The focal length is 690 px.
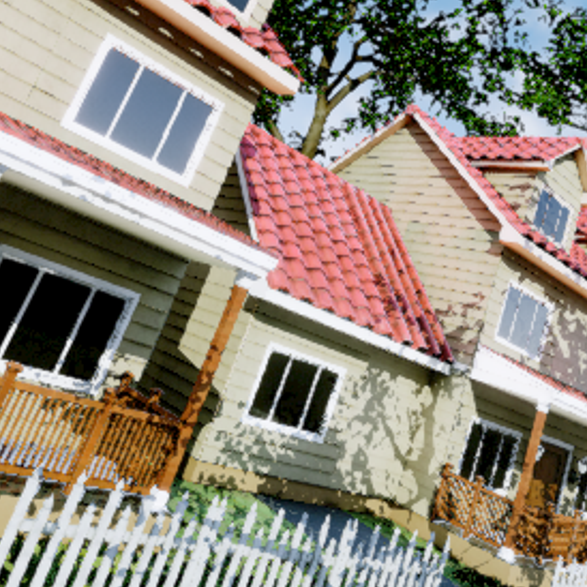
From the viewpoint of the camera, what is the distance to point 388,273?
15389 mm

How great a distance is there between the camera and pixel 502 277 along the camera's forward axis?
1496cm

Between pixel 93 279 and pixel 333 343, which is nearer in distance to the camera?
pixel 93 279

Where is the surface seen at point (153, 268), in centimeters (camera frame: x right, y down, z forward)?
(-194, -43, 1002)

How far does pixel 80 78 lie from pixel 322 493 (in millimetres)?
8888

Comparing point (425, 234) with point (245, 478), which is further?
point (425, 234)

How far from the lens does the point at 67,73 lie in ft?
28.7

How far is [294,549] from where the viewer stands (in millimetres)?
7802

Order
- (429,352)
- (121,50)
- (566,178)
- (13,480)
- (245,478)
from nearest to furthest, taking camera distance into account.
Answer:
(13,480) < (121,50) < (245,478) < (429,352) < (566,178)

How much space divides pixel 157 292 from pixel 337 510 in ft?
20.6

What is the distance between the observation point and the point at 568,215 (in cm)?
1635

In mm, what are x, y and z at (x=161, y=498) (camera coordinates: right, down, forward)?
(-1431, 2182, 8601)

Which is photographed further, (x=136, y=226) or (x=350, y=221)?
(x=350, y=221)

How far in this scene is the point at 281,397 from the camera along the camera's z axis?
13044mm

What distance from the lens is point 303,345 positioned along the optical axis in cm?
1308

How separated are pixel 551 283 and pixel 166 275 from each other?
998 cm

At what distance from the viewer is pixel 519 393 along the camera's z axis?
13752 mm

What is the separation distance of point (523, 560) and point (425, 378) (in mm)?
3745

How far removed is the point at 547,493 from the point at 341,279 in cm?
816

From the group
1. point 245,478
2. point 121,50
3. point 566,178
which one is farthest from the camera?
point 566,178

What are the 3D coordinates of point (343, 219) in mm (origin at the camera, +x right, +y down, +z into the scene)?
(1160, -1727, 15383)

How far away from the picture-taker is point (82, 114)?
9.03 metres

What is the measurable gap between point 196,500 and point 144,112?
19.0ft
